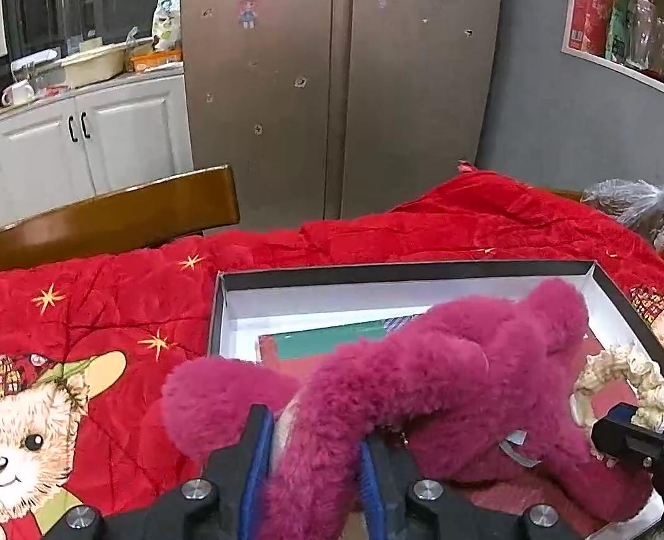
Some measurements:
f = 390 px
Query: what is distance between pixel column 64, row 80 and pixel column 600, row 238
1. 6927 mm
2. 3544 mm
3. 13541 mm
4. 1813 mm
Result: 4. 1813 mm
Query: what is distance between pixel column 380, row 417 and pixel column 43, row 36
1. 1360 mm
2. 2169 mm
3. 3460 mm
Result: 2. 2169 mm
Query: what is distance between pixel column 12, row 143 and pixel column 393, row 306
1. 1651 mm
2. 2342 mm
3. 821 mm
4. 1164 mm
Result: 1. 1651 mm
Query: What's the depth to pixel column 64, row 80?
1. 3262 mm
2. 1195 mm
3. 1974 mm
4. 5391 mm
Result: 2. 1195 mm
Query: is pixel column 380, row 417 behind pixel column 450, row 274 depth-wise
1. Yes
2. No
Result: 2. No
